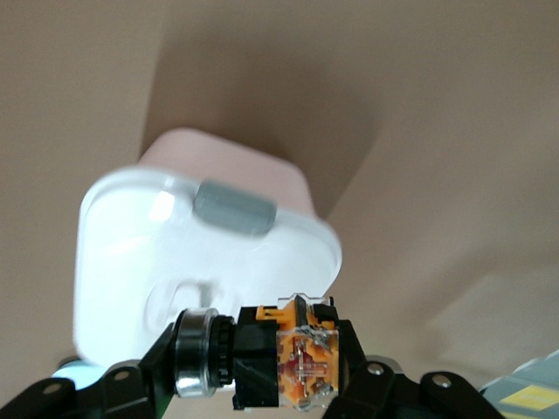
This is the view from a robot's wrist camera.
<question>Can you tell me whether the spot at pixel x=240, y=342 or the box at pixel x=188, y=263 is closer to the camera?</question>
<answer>the spot at pixel x=240, y=342</answer>
